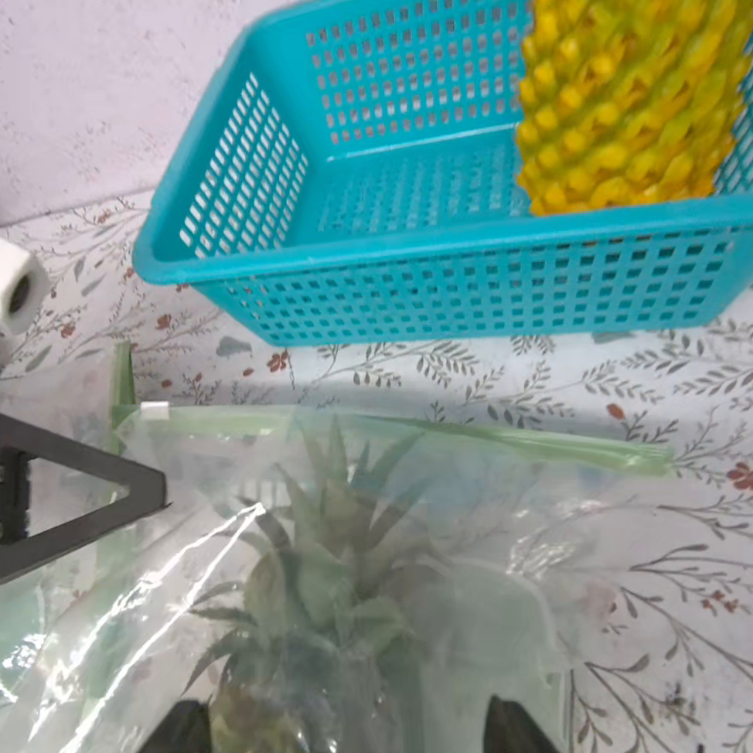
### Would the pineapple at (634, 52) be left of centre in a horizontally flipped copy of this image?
yes

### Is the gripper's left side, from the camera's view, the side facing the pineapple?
no

